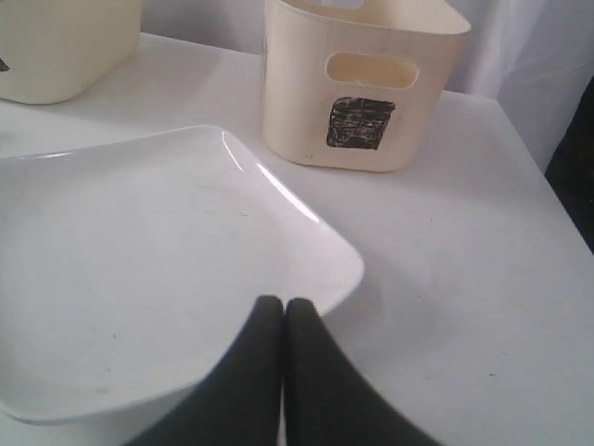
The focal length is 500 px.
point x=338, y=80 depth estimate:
0.439 meters.
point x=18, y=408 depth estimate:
0.263 meters.
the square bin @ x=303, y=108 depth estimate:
0.441 meters.
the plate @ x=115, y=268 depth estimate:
0.351 meters.
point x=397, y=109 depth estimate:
0.445 meters.
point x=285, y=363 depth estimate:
0.089 meters.
